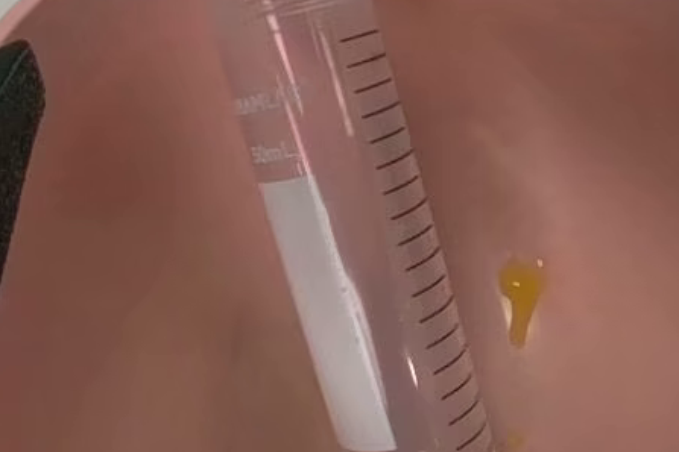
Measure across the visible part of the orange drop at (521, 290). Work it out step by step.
Physical size ≈ 1.8 cm
Endpoints: (521, 260), (521, 345)
Size in the image = 345 - 260 = 85 px
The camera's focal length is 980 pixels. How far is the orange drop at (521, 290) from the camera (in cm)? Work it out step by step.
Depth = focal length · physical size / size in the image = 980 · 1.8 / 85 = 20.8 cm
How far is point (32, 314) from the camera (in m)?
0.171
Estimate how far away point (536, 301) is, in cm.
21.1
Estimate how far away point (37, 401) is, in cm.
16.5
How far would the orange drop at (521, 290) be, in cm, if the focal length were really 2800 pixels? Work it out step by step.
Depth = focal length · physical size / size in the image = 2800 · 1.8 / 85 = 59.3 cm
